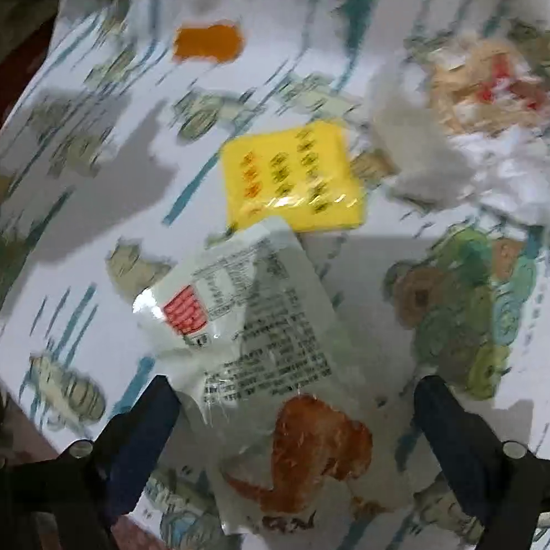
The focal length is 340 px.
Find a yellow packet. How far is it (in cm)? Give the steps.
Position in the image: (291, 173)
Endpoints: (224, 188), (354, 171)
Span in pixels = sqrt((354 - 224)^2 + (188 - 171)^2) = 131 px
Actual span ≈ 5.7 cm
Depth = focal length * actual span / span in pixels = 340 * 5.7 / 131 = 14.8 cm
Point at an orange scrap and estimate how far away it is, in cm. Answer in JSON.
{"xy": [206, 41], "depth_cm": 16.7}
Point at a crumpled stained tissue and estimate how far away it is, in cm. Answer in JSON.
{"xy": [490, 97], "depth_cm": 10.0}
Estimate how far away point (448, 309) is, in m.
0.126
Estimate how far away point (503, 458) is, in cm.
6.6
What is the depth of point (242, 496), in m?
0.109
